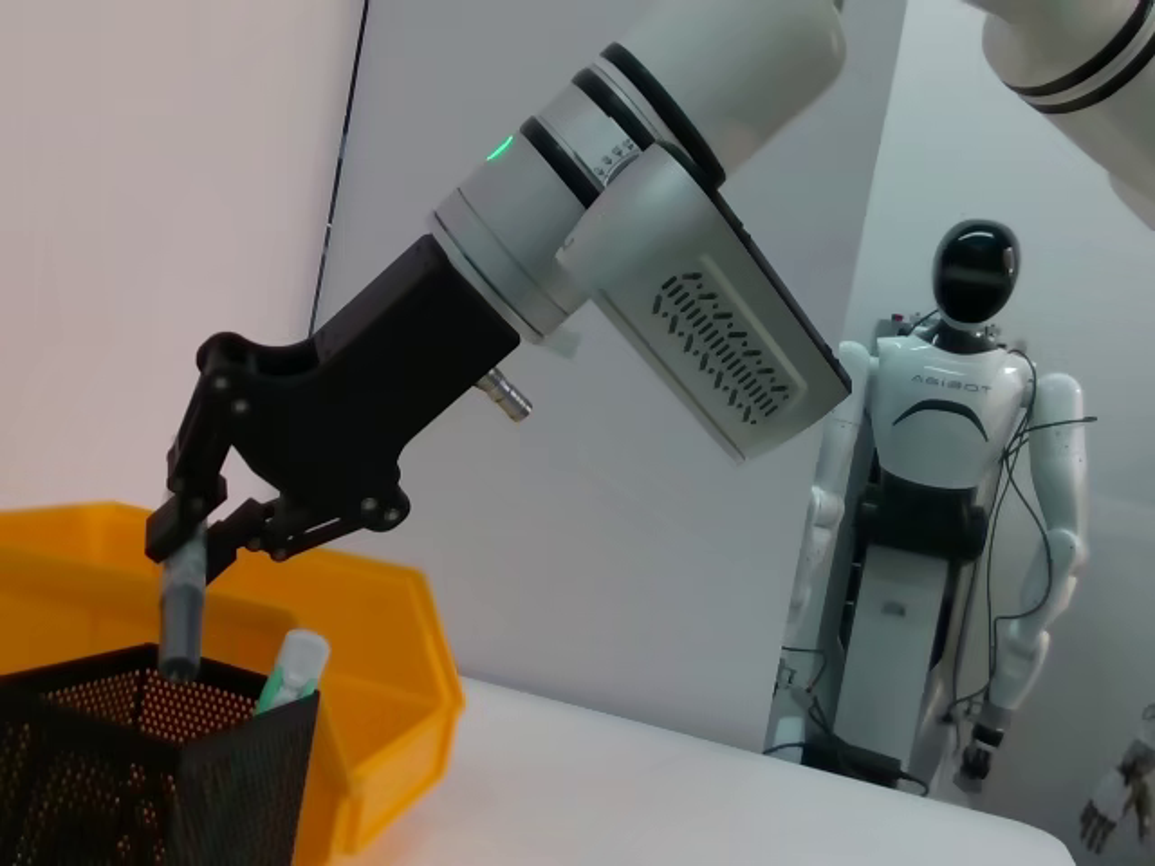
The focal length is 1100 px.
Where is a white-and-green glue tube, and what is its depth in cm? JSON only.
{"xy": [291, 673], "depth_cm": 35.5}
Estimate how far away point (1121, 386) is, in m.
2.57
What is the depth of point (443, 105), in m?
0.84
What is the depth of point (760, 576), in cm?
79.2
